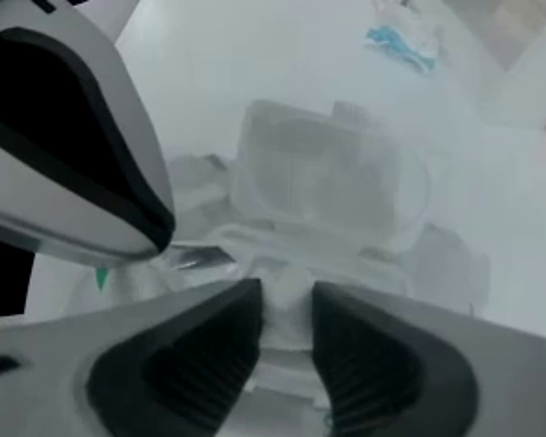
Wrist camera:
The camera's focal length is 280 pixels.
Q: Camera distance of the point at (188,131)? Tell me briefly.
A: Looking through the camera, the point at (188,131) is about 0.195 metres away.
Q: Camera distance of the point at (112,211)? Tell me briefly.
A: Looking through the camera, the point at (112,211) is about 0.087 metres away.
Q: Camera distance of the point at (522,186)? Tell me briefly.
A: Looking through the camera, the point at (522,186) is about 0.199 metres away.
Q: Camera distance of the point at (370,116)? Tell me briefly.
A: Looking through the camera, the point at (370,116) is about 0.213 metres away.
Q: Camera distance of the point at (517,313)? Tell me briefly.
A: Looking through the camera, the point at (517,313) is about 0.158 metres away.
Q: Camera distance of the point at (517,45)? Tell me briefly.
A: Looking through the camera, the point at (517,45) is about 0.285 metres away.
